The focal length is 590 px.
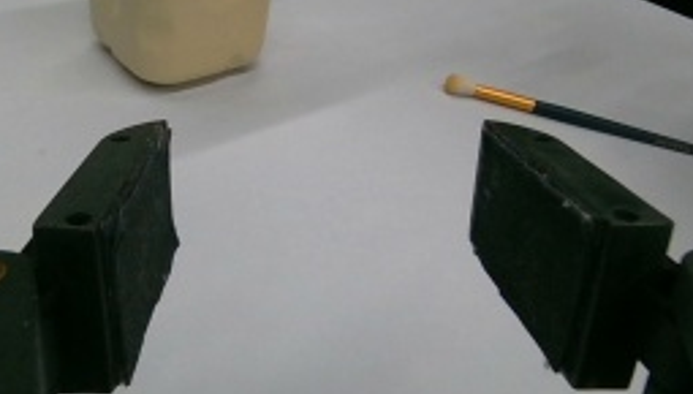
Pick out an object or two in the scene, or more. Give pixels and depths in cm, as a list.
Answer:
- brush (582, 118): 35.9 cm

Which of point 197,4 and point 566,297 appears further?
point 197,4

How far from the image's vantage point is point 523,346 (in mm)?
228

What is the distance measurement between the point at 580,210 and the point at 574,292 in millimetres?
11

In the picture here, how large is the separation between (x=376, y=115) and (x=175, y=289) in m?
0.161

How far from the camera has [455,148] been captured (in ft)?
1.051

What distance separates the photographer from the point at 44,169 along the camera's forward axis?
24.5 cm

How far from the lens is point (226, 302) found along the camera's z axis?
214 millimetres

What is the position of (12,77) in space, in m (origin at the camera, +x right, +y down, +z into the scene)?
(-0.176, -0.063, 0.292)

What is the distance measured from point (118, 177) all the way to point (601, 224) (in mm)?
66

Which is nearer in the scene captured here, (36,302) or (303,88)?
(36,302)

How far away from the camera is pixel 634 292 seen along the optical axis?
0.081 meters

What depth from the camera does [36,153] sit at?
0.827 feet

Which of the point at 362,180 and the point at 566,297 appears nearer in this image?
the point at 566,297

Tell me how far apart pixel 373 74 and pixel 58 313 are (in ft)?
1.016

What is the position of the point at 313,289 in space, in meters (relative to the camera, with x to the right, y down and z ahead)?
(-0.013, 0.035, 0.227)

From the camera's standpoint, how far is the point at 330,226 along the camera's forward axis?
25.5 centimetres

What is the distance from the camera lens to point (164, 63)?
0.960ft
